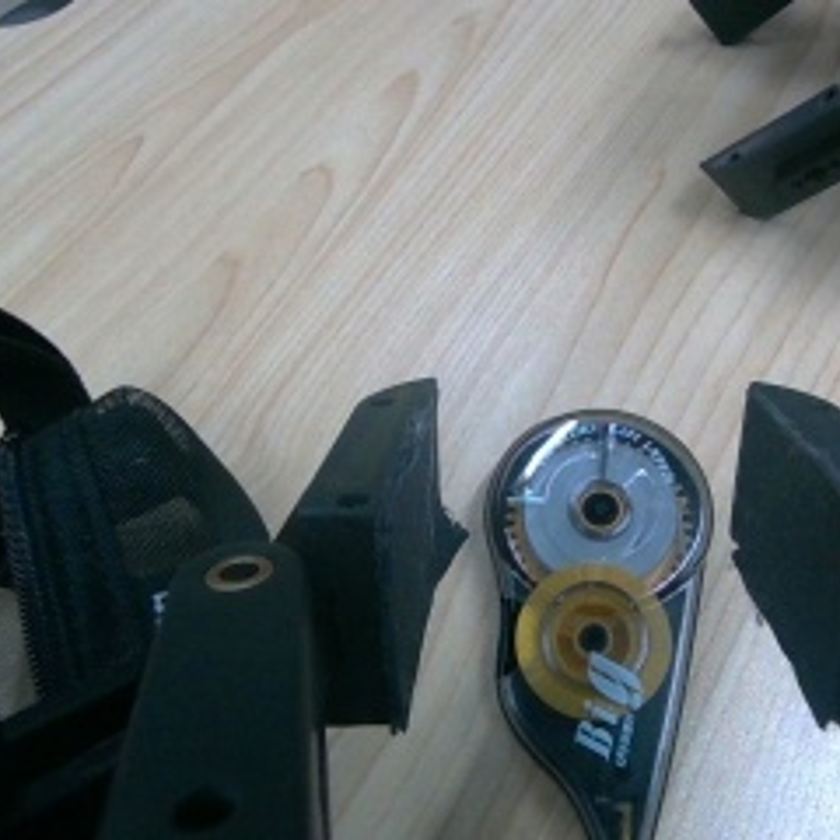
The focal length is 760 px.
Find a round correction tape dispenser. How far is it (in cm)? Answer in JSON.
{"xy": [596, 498], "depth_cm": 16.5}
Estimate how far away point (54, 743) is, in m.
0.064
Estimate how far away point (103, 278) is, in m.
0.219
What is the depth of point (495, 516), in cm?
16.6
